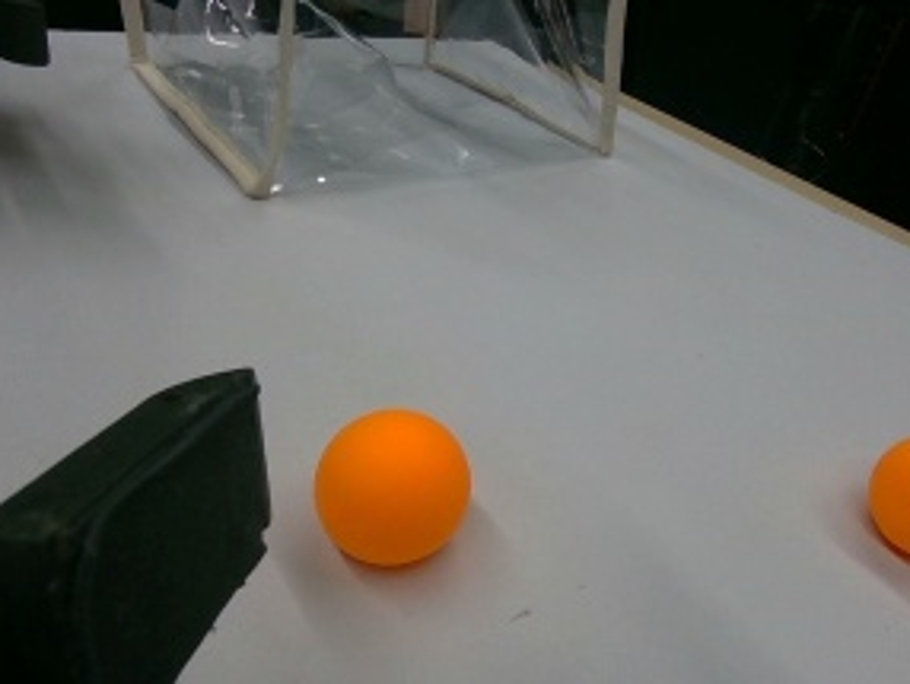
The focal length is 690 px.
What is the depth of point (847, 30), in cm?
175.8
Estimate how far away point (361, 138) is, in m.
0.42
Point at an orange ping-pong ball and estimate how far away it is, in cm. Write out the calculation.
Position in the image: (396, 475)
Edges: (316, 488), (469, 488)
Size in the image = 469 - 316 = 153 px
Actual size: about 3.8 cm
Depth = focal length * actual size / size in the image = 690 * 3.8 / 153 = 17.1 cm
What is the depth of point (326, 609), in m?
0.17
